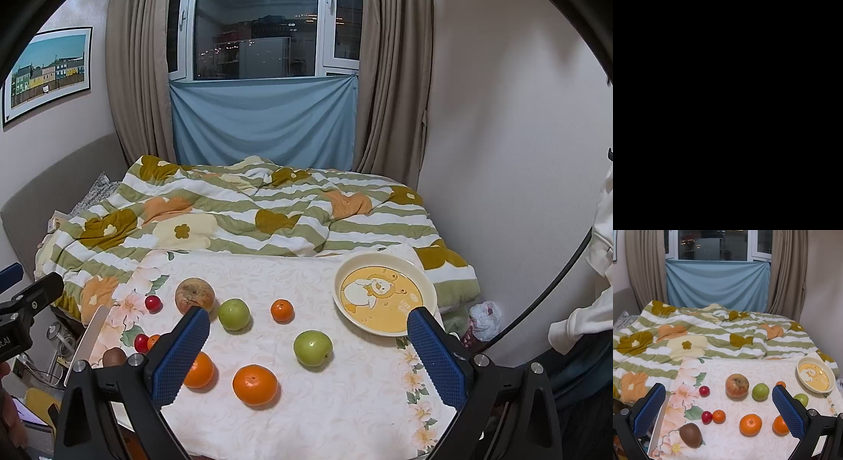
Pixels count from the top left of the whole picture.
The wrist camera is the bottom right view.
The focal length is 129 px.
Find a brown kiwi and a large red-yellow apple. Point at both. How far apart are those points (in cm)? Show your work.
Brown kiwi: at (690, 434), depth ≈ 24.3 cm
Large red-yellow apple: at (736, 385), depth ≈ 34.5 cm
Gap across the image ≈ 15.1 cm
Depth gap = 34.5 - 24.3 = 10.2 cm
Distance = √(gap across the image² + depth gap²) = √(15.1² + 10.2²) = 18.2 cm
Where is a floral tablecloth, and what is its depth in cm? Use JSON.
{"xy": [730, 448], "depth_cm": 24.9}
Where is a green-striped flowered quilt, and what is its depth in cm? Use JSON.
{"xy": [699, 341], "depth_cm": 87.6}
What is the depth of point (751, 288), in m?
1.472
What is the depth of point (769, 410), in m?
0.332
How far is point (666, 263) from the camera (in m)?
1.257
